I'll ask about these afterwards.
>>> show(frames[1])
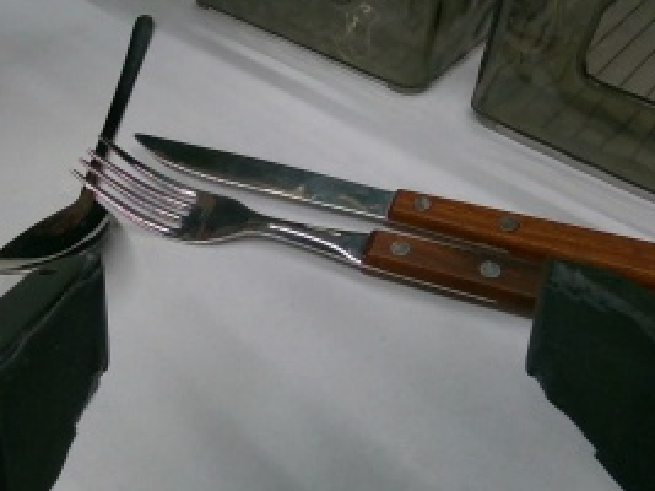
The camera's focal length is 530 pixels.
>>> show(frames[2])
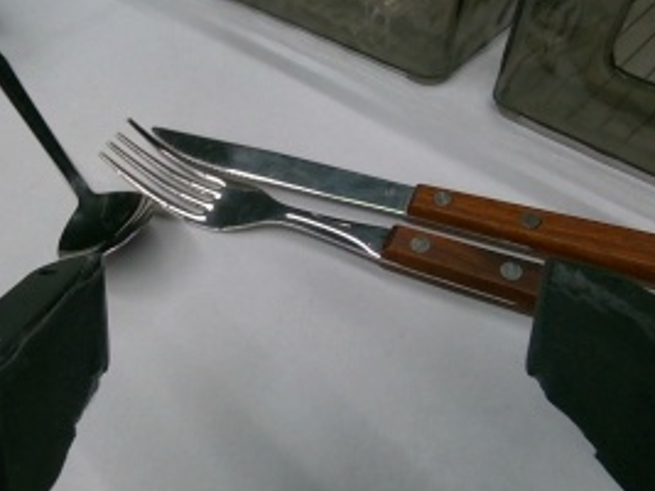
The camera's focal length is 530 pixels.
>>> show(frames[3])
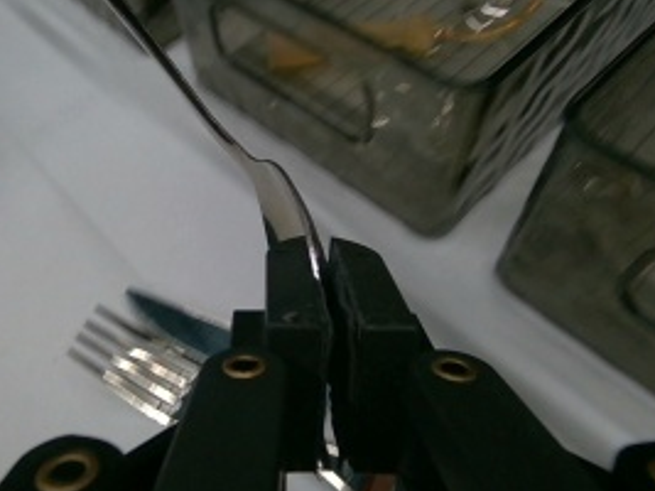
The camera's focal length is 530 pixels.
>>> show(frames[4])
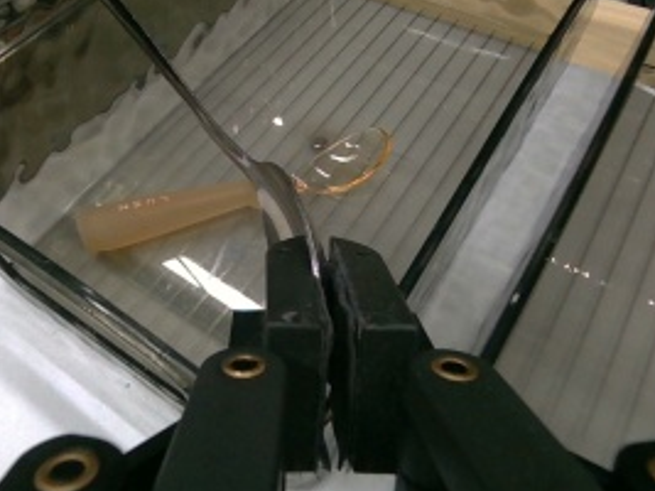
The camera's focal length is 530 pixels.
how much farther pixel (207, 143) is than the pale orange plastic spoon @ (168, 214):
3.9 cm
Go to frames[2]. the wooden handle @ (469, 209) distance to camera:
17.4 cm
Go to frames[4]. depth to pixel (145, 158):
23.8 cm
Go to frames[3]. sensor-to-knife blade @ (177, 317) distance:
19.2 cm
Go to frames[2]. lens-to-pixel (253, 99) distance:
22.8 cm
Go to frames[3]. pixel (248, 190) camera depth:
22.5 cm
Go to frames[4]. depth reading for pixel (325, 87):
26.5 cm
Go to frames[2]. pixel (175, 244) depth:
18.0 cm
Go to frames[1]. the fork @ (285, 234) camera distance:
17.8 cm
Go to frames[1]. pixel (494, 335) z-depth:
15.9 cm
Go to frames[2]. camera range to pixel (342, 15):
23.3 cm
